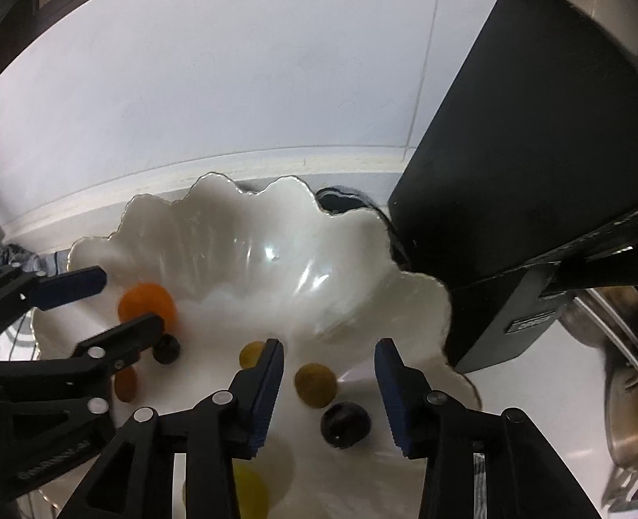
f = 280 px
The point at (x=355, y=487) is how far from the camera in metres? Answer: About 0.115 m.
Next, the distance between the point at (x=416, y=304) and the point at (x=355, y=487). Give it in metres. Answer: About 0.112 m.
From this vantage point, how far off is the point at (x=297, y=391) in metres? Answer: About 0.151 m.
Estimate the distance from the camera to the point at (x=215, y=248). Give it in metres. Answer: About 0.200 m.
Need depth of the point at (x=113, y=160) from the camera. Give it in metres. Answer: About 0.201 m.
